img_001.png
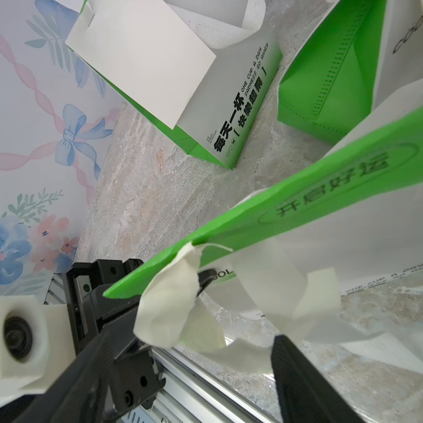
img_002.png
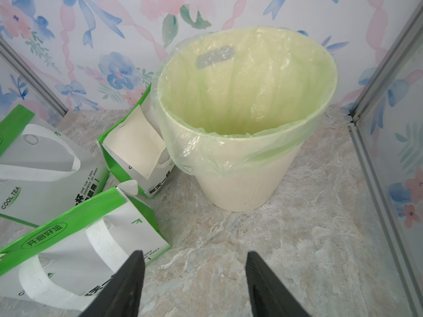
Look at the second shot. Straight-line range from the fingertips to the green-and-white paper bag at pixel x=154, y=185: 39.3 cm.
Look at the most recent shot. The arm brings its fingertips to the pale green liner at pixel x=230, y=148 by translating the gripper 3.4 cm right, 1.0 cm up and 11.7 cm forward.
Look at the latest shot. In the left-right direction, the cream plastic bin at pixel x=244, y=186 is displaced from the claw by 8.1 cm right.
